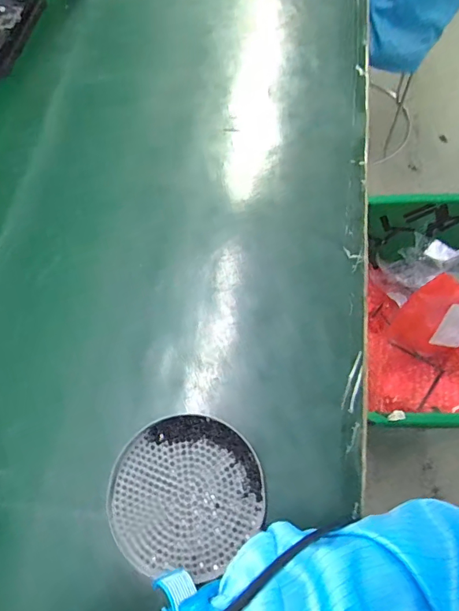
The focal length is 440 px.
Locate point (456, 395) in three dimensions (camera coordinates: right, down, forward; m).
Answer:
(0.312, 0.125, 0.601)

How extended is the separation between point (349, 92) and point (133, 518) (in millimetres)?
470

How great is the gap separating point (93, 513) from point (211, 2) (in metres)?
0.578

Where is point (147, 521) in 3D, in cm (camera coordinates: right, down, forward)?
(-6.0, 15.9, 32.2)

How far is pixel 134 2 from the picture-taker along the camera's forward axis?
548 mm

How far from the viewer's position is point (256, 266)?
1.335 ft

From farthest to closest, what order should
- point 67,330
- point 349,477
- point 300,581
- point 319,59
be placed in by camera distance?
point 319,59 > point 67,330 > point 349,477 > point 300,581

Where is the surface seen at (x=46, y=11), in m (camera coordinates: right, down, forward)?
(-0.231, -0.372, 0.552)

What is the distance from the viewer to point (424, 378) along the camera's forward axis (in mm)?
653

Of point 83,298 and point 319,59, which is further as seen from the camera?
point 319,59

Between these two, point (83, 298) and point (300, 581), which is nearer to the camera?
point (300, 581)

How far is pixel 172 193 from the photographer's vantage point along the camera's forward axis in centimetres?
43.7

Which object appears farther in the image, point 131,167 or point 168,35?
point 168,35

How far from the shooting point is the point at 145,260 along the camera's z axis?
0.415m

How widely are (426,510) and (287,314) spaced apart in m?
0.182

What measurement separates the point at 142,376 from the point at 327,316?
17.1cm

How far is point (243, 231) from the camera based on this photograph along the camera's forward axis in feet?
1.376

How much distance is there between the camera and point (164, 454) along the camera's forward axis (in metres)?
0.341

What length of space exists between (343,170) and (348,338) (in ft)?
0.597

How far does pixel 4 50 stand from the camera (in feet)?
1.662

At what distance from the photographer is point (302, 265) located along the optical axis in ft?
1.341

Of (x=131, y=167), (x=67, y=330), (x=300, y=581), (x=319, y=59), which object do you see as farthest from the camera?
(x=319, y=59)

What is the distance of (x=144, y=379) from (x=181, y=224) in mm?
153
